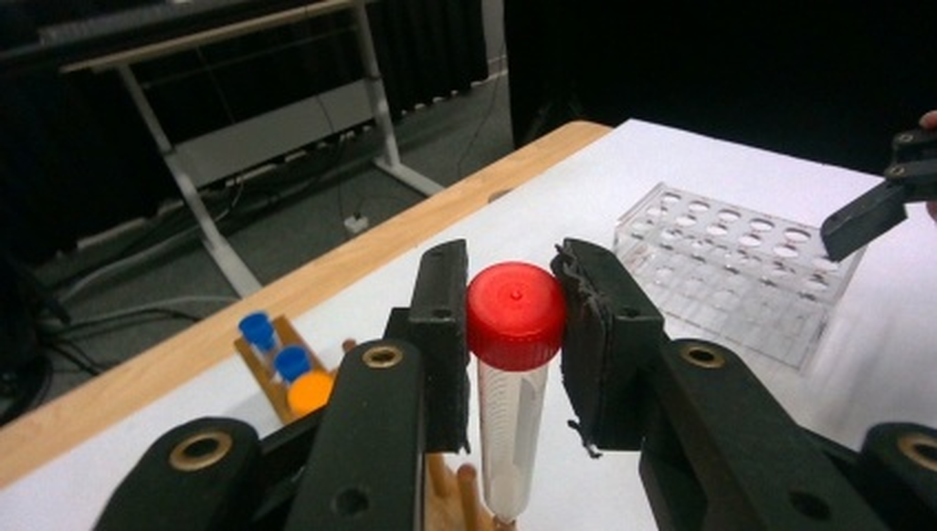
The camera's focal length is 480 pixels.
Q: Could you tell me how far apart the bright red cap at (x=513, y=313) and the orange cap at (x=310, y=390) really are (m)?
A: 0.155
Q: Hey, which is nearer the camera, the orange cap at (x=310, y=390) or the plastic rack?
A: orange cap
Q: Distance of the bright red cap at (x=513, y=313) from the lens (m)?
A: 0.088
